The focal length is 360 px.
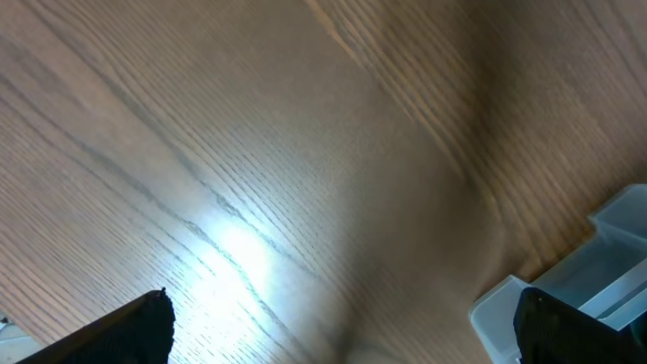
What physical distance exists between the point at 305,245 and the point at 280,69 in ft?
0.594

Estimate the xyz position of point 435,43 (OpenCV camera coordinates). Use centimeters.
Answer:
(11.1, -13.7, 35.2)

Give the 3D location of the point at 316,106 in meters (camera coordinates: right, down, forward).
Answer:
(-0.006, -0.075, 0.360)

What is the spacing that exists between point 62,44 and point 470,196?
43.4 centimetres

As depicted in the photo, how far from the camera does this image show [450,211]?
377 millimetres

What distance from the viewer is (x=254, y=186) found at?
37.2 centimetres

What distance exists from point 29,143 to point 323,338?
0.363 m

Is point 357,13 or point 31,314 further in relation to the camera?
point 31,314

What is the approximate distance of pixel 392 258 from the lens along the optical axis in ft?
1.260

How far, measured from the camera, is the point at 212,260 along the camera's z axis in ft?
1.258

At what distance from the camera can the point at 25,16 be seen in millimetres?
348

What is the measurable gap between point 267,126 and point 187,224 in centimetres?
13.1

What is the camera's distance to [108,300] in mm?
389

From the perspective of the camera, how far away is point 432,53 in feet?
1.158

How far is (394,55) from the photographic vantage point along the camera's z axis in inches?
13.91

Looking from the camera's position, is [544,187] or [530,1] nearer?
[530,1]

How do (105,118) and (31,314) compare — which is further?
(31,314)

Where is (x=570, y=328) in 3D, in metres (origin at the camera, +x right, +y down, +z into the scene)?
(0.051, 0.030, 0.071)

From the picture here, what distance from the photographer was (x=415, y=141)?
36.6cm

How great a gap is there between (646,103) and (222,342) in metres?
0.520

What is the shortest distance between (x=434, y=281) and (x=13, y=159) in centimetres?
45.1
